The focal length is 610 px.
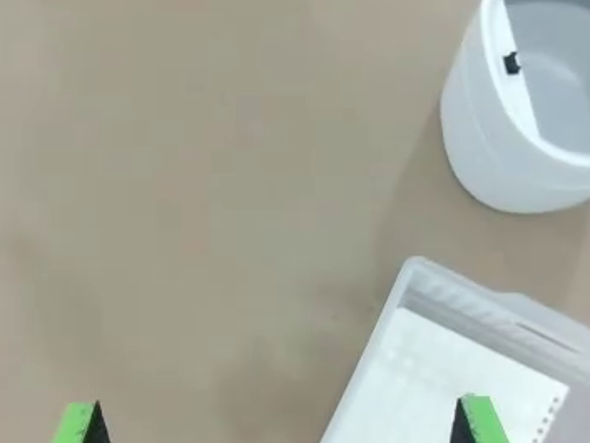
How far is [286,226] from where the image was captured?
1.432ft

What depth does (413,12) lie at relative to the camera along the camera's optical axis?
1.513 ft

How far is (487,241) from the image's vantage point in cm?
42.7

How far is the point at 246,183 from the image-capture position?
0.444 metres

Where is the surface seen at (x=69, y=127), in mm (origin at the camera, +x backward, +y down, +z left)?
(-460, -76, 180)

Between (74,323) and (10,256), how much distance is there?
0.078 metres

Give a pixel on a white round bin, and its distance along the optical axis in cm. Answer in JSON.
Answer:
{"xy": [565, 79], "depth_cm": 42.9}

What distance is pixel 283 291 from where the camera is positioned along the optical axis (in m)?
0.429

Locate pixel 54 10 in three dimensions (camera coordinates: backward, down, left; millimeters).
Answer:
(-481, -185, 209)

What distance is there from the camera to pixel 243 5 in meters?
0.470

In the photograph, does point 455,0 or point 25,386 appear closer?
point 25,386

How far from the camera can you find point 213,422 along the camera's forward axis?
415mm

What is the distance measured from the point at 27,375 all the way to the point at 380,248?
285 mm

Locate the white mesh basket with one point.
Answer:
[540, 330]

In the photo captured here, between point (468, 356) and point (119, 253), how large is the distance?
0.265 m

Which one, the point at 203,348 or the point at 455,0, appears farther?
the point at 455,0

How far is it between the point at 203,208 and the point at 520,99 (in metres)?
0.237

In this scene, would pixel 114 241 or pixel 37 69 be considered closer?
pixel 114 241

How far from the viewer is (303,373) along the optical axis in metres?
0.418
